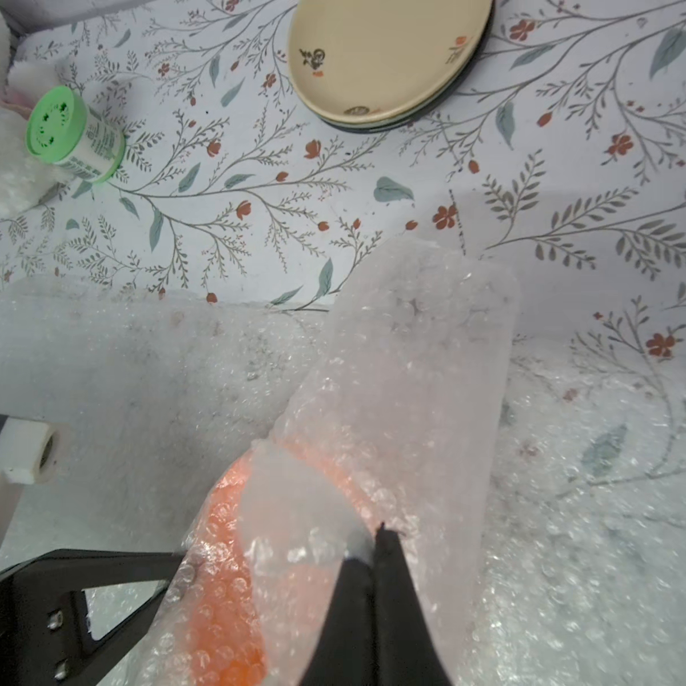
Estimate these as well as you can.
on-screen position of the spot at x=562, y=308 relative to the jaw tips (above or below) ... above
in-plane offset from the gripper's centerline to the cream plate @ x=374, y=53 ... left: 0.1in; up: 5.4in
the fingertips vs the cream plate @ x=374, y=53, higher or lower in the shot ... lower
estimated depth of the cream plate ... 11.3in
